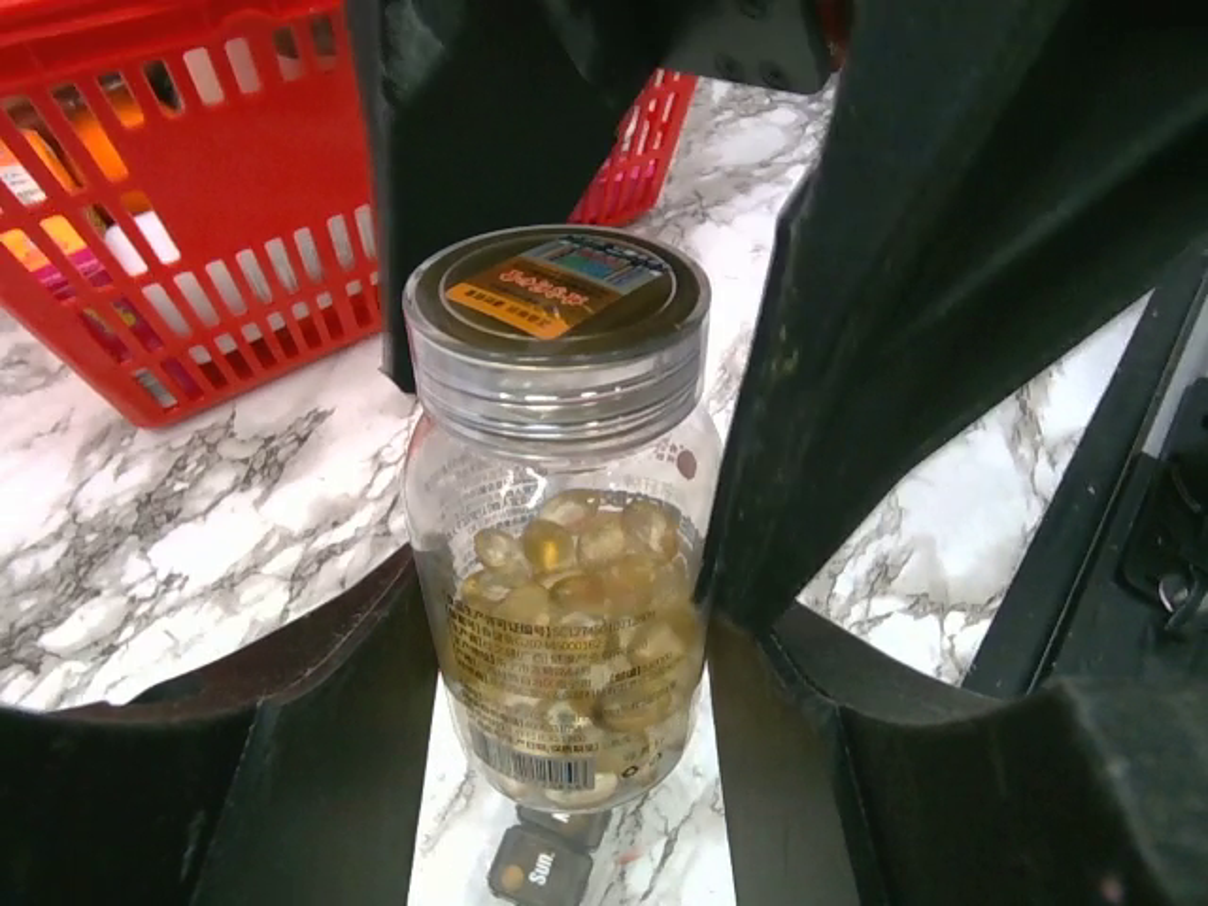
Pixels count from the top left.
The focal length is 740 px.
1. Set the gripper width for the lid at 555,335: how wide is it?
1.4 inches
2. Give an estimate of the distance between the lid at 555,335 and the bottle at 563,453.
0.6 inches
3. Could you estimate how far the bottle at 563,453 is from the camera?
3.5 inches
